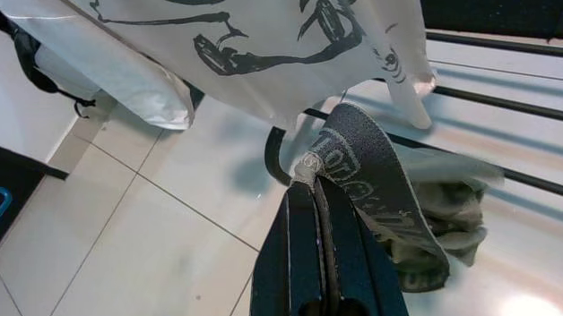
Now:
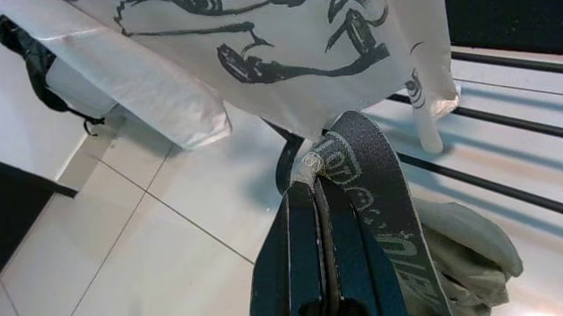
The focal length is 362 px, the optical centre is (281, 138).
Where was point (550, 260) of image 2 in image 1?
[523, 233]
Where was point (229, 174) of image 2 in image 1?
[220, 155]
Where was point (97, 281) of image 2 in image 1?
[89, 261]
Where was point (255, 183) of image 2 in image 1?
[244, 167]
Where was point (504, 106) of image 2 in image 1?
[486, 88]
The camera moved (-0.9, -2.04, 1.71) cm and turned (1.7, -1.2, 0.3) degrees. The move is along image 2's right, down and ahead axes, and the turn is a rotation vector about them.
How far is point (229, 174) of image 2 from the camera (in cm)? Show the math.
Same point in image 1: (220, 155)
Lens distortion: small
Corrected for the turn = (220, 155) rotated by (-1.7, 1.2, -0.3) degrees = (228, 166)
Shift in y = 166 - 174 = -8 px, too small to triangulate
Depth ≈ 100.8 cm
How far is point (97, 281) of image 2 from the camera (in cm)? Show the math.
Same point in image 1: (89, 261)
Lens distortion: small
Corrected for the turn = (89, 261) rotated by (-1.7, 1.2, -0.3) degrees = (97, 273)
Shift in y = 273 - 281 = -8 px, too small to triangulate
Depth ≈ 108.0 cm
